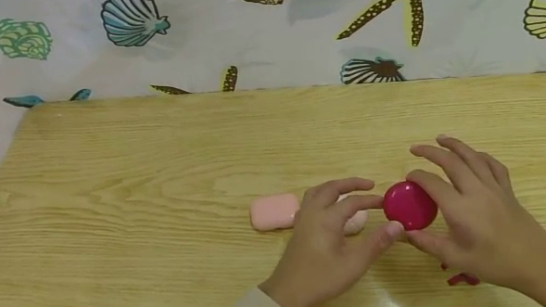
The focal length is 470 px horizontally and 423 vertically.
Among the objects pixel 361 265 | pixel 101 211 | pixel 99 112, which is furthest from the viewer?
pixel 99 112

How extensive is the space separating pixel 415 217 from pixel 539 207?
212mm

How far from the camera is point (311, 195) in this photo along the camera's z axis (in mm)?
466

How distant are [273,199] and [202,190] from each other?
0.10m

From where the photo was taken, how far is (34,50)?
62.5 cm

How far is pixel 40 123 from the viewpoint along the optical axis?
71.0 centimetres

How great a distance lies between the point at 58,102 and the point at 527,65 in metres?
0.70

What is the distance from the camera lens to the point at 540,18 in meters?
0.56

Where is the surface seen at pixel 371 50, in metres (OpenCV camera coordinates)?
(0.134, -0.154, 0.614)

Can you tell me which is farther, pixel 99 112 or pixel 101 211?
pixel 99 112

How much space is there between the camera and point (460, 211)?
15.33 inches

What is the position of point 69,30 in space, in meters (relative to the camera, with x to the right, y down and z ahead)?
(-0.264, -0.175, 0.579)

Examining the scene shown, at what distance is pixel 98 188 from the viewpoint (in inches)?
24.98

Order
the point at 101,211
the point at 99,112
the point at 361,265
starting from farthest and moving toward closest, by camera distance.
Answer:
the point at 99,112, the point at 101,211, the point at 361,265

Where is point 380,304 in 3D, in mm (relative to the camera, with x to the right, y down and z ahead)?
(111, 169, 517)

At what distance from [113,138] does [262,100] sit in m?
0.23

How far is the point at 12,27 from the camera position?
1.885ft

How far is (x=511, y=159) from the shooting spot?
0.59 m

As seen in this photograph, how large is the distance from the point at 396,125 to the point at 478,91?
5.25 inches

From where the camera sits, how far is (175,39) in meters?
0.60

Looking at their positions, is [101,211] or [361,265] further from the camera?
[101,211]

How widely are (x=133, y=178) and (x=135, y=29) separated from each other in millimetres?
220
